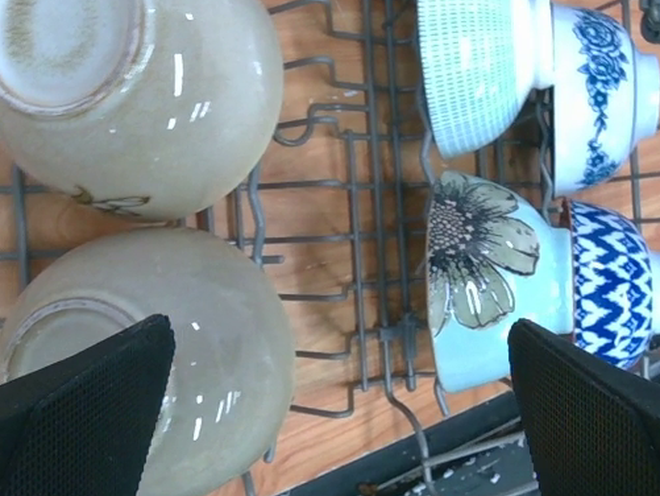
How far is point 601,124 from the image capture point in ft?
0.98

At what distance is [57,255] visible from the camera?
0.847 feet

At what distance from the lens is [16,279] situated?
252mm

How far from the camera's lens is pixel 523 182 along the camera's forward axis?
0.40m

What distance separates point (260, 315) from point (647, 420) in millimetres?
160

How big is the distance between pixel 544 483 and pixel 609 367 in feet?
0.10

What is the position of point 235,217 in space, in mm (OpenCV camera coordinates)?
(-49, -16, 299)

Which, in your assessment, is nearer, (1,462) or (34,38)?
(1,462)

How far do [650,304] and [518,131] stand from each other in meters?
0.15

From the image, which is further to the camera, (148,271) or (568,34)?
(568,34)

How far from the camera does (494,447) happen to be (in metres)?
0.39

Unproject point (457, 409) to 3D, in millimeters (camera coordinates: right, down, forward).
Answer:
(84, 106, 370)

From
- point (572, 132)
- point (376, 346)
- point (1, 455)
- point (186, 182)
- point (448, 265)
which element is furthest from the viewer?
point (376, 346)

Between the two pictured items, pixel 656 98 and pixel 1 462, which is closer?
pixel 1 462

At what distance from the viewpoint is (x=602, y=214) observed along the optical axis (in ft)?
1.05

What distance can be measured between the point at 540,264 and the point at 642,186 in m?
0.26

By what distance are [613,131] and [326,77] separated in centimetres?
16.0

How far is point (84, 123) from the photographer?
0.587 ft

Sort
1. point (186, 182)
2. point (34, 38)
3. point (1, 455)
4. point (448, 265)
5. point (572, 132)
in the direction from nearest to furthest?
1. point (1, 455)
2. point (34, 38)
3. point (186, 182)
4. point (448, 265)
5. point (572, 132)

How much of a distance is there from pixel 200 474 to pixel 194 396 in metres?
0.03

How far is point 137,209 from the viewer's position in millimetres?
215

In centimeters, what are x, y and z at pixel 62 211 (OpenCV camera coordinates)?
(-12.2, -1.6, 26.0)

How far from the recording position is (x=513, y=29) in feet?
0.87
